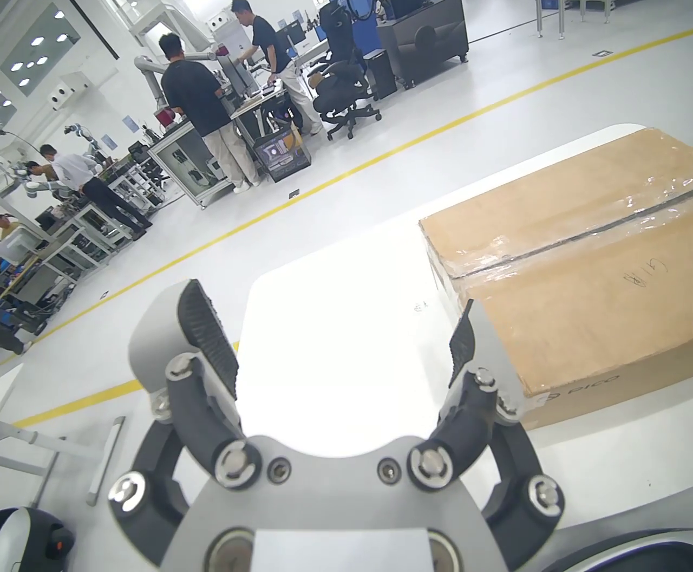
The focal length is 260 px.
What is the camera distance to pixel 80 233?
3725 mm

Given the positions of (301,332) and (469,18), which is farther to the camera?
(469,18)

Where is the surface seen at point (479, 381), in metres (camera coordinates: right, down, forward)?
(0.045, 0.029, 0.081)

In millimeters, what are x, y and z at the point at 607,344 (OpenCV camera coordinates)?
(203, 41, 180)

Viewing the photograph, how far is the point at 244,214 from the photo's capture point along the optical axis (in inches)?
107.70

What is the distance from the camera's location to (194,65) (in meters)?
2.228

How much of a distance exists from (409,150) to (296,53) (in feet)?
11.090

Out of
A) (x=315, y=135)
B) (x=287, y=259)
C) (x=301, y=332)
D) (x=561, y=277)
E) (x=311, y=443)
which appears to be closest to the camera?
(x=561, y=277)

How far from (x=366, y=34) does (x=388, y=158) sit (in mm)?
2006

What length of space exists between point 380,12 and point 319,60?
88.2 centimetres

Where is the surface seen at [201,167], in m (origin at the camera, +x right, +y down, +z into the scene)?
(-1.688, -1.515, 3.148)

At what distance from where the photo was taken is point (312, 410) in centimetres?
43.0

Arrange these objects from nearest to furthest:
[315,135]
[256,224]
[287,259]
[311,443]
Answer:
[311,443] < [287,259] < [256,224] < [315,135]

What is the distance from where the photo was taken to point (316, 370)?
1.551ft

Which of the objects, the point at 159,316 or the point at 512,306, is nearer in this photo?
the point at 159,316

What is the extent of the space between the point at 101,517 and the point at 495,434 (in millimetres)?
1928

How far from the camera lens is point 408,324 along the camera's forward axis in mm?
435

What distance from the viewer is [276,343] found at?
56.7cm

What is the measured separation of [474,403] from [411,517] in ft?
0.120

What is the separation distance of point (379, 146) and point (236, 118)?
5.210 ft

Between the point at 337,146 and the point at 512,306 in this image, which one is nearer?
the point at 512,306

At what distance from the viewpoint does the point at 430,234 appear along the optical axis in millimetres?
329

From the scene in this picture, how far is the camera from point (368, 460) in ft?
0.200
